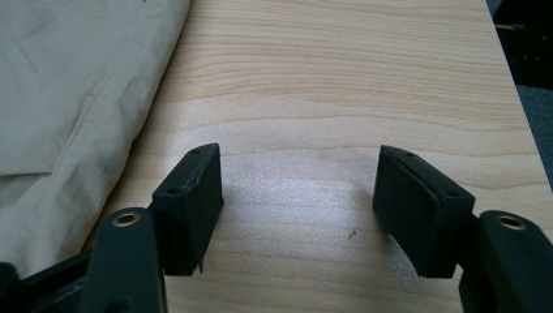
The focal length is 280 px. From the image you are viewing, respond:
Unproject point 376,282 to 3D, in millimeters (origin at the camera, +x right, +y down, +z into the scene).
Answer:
(34, 42, 95)

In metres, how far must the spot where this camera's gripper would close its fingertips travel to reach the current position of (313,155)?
0.01

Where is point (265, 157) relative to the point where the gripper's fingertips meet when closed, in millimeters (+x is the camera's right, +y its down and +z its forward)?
(-13, -8, 6)

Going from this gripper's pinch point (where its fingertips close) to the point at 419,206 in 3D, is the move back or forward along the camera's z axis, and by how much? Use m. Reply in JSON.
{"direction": "back", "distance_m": 0.039}

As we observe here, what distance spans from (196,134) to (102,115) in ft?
0.12

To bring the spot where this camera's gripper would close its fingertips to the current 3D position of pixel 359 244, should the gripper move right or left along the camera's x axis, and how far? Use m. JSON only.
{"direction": "right", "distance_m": 0.021}

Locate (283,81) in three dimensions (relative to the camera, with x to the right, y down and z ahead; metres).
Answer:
(0.004, -0.037, 0.138)

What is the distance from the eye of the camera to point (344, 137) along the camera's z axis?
0.402ft

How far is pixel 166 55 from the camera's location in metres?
0.13

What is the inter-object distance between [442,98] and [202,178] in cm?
11.9

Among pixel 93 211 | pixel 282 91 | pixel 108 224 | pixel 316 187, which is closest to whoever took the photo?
pixel 108 224

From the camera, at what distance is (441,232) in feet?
0.22

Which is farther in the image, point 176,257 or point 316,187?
point 316,187

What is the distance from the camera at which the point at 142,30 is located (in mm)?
137

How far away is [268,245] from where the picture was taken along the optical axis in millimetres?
101

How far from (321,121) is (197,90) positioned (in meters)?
0.06

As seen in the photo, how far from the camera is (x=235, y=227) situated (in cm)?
10.4

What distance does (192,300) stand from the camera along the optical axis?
0.09m

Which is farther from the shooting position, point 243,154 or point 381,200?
point 243,154

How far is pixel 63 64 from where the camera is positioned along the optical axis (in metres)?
0.14

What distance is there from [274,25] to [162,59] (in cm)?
6.5

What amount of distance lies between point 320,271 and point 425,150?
6.8 centimetres

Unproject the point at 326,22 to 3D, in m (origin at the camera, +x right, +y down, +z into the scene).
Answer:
(0.029, -0.076, 0.159)

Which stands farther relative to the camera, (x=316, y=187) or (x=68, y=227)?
(x=316, y=187)

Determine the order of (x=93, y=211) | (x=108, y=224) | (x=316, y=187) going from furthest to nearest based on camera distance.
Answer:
(x=316, y=187) → (x=93, y=211) → (x=108, y=224)

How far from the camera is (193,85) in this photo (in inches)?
5.36

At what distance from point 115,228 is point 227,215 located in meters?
0.05
